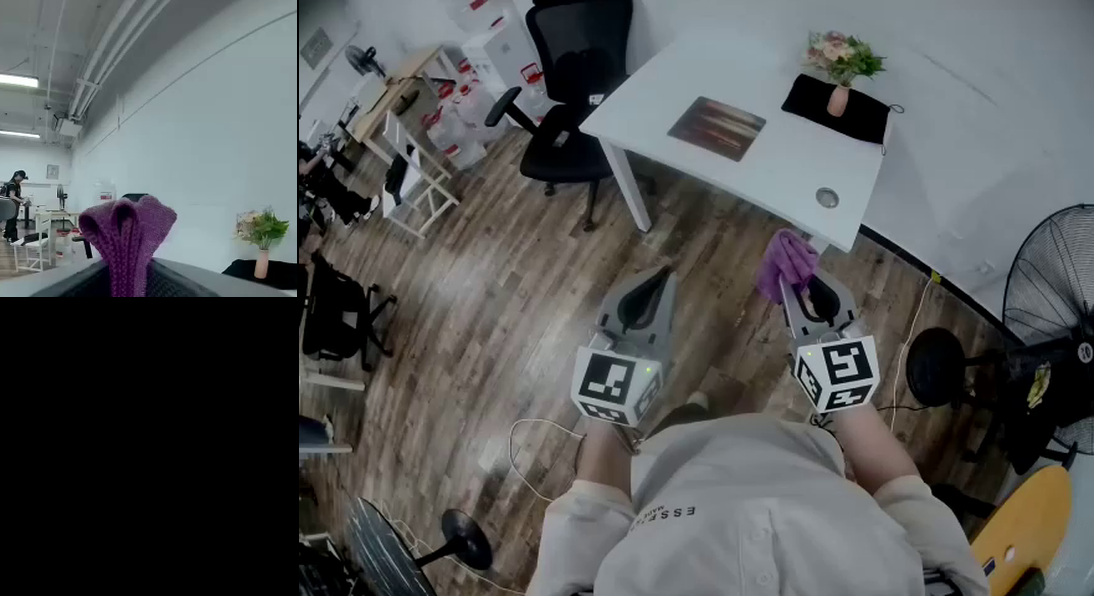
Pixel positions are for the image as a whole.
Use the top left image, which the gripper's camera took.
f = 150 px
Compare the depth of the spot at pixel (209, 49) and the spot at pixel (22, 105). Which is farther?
spot at pixel (22, 105)
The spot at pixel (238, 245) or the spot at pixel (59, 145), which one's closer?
spot at pixel (238, 245)
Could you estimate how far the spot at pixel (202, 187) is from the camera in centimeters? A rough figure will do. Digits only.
101
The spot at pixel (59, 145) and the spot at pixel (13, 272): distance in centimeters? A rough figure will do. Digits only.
415
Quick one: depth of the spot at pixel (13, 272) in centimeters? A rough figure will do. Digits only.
112
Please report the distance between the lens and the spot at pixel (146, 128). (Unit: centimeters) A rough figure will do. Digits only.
169
